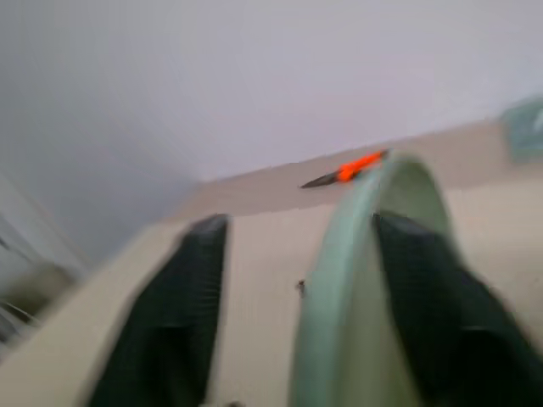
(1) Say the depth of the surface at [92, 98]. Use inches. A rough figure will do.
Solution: Seen from the camera, the surface at [92, 98] lies at a depth of 33 inches.
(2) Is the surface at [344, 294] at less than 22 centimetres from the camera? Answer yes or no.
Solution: Yes.
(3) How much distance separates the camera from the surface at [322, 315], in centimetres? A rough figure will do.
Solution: Along the camera's viewing axis, the surface at [322, 315] is 9 centimetres out.
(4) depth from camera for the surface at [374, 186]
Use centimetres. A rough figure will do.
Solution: In camera coordinates, the surface at [374, 186] has a depth of 11 centimetres.
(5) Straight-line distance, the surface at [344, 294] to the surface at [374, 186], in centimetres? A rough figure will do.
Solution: The real-world distance between the surface at [344, 294] and the surface at [374, 186] is approximately 4 centimetres.
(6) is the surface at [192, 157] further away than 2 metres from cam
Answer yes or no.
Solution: No.
